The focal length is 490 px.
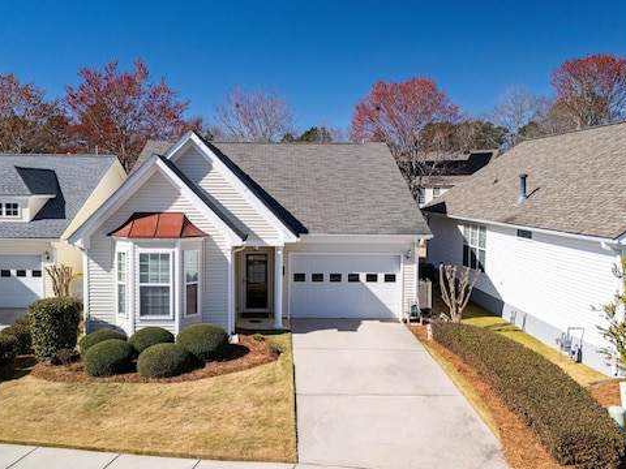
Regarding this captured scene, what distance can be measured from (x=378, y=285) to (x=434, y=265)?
8376 mm

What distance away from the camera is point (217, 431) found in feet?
28.8

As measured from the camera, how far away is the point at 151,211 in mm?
14202

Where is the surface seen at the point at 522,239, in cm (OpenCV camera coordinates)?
(685, 15, 1636)

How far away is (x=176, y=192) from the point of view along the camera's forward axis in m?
14.2

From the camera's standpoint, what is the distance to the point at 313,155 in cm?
2057

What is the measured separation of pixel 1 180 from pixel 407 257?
16.2m

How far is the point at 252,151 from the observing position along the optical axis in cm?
2022

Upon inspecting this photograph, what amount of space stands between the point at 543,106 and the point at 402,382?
43.9 m

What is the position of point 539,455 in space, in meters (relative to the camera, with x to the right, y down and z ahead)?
(3.65, 3.58, 8.09)

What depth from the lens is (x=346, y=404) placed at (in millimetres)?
10125

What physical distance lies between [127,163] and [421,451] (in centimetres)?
3610

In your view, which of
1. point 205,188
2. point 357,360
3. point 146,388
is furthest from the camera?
point 205,188

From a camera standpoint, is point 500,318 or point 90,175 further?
point 90,175

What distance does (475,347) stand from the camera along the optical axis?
39.6 ft

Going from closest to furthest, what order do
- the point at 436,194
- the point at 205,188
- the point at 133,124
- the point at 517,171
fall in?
the point at 205,188, the point at 517,171, the point at 133,124, the point at 436,194

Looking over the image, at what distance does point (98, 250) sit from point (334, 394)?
27.3 ft

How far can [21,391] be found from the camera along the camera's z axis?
1050cm

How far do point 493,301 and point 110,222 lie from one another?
13887 millimetres

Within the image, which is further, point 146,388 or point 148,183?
point 148,183

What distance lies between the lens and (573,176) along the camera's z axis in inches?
625

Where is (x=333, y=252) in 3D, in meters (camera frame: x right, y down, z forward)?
(0.69, 0.62, 17.08)

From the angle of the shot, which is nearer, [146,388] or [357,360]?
[146,388]
